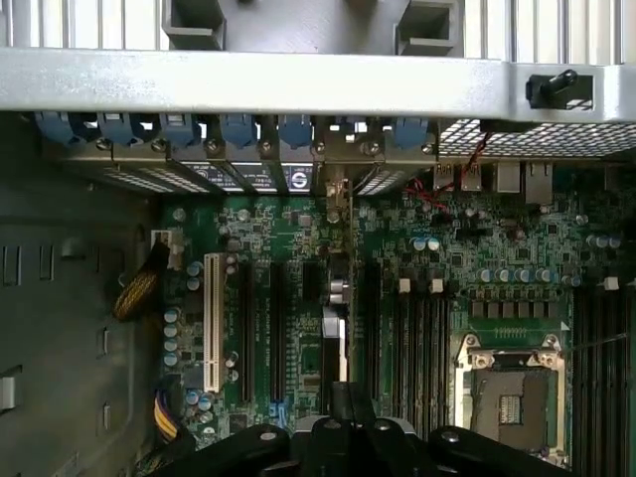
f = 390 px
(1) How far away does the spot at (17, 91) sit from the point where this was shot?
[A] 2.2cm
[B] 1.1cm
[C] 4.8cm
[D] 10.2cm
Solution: D
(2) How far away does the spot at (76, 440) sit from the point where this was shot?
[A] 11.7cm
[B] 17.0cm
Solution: B
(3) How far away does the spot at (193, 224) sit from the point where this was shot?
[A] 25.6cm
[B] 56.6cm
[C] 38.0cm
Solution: A
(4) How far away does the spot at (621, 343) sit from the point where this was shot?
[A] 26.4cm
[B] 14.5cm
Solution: A
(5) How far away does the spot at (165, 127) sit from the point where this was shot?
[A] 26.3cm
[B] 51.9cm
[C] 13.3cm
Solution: C
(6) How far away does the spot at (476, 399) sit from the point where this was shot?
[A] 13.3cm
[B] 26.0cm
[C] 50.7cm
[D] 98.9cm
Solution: B
